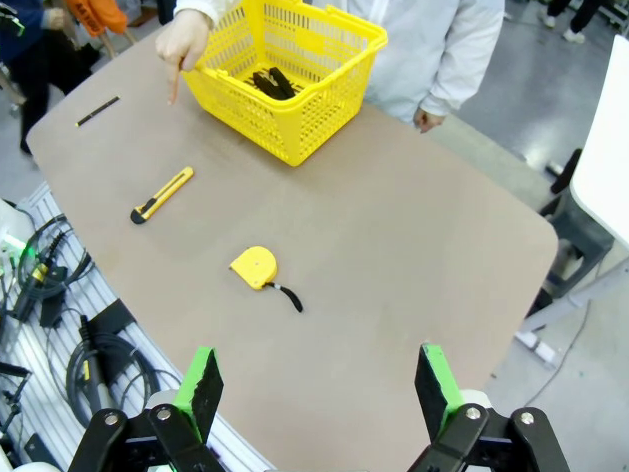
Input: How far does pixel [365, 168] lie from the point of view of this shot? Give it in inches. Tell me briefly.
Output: Depth: 24.8 inches.
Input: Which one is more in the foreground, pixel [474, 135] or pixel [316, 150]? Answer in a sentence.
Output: That would be pixel [316, 150].
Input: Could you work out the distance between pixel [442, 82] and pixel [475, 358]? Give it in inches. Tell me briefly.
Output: Approximately 21.7 inches.
